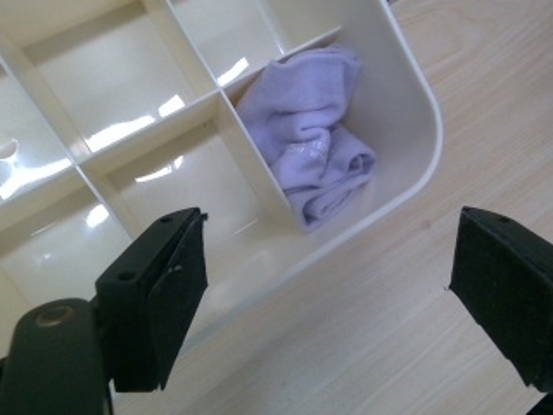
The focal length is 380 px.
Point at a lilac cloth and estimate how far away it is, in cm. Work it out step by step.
Location: (292, 106)
Edges: (284, 62), (355, 190)
Span in pixels = sqrt((355 - 284)^2 + (190 - 62)^2) = 146 px
Actual span: about 5.8 cm
Depth = focal length * actual span / span in pixels = 380 * 5.8 / 146 = 15.1 cm
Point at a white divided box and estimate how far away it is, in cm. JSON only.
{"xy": [87, 137], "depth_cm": 16.9}
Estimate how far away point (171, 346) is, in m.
0.075
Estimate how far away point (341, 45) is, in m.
0.157
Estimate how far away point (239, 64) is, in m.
0.189
